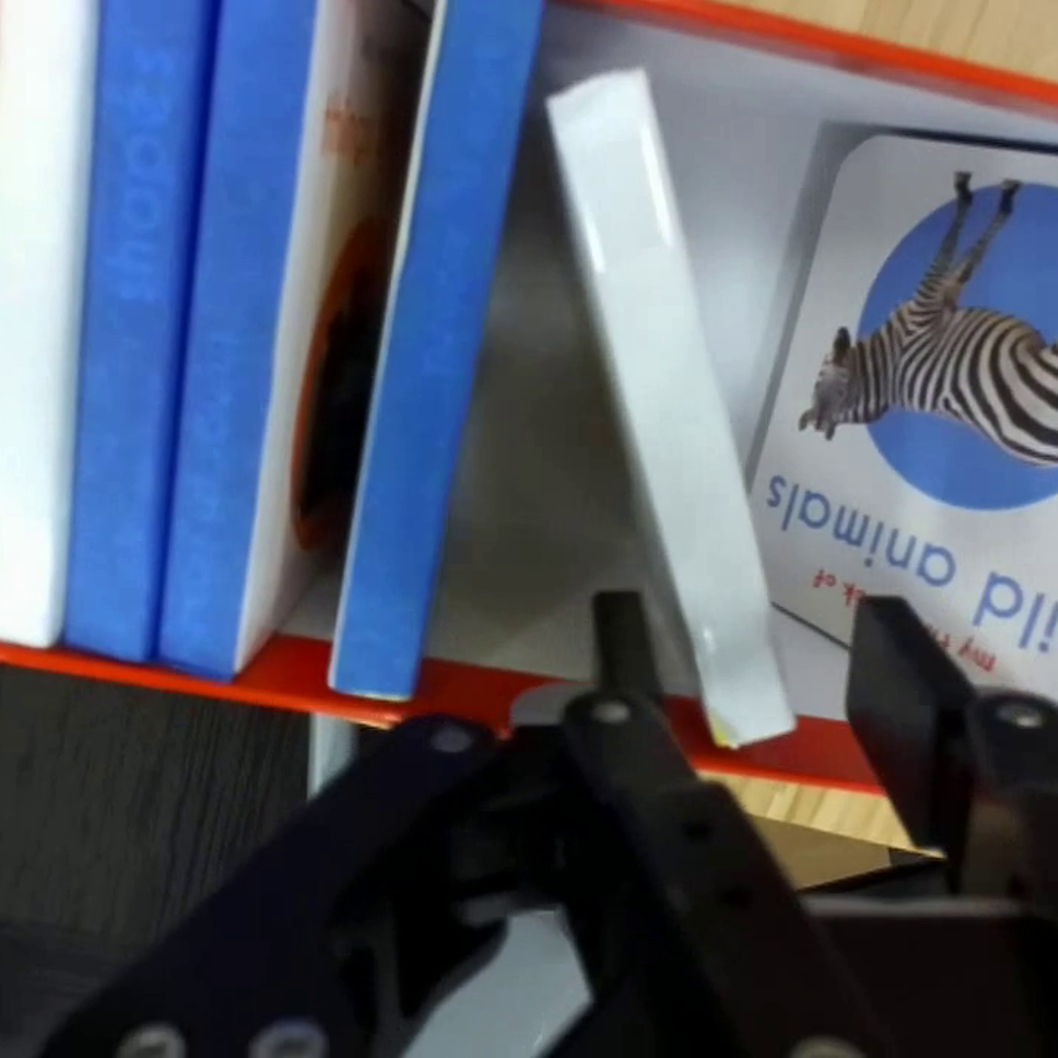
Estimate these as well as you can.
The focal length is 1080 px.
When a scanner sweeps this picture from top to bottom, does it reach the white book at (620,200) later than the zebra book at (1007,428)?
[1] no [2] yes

1

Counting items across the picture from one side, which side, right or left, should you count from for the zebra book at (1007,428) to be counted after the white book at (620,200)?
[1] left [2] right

1

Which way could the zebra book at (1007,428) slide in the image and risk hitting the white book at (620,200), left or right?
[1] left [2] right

1

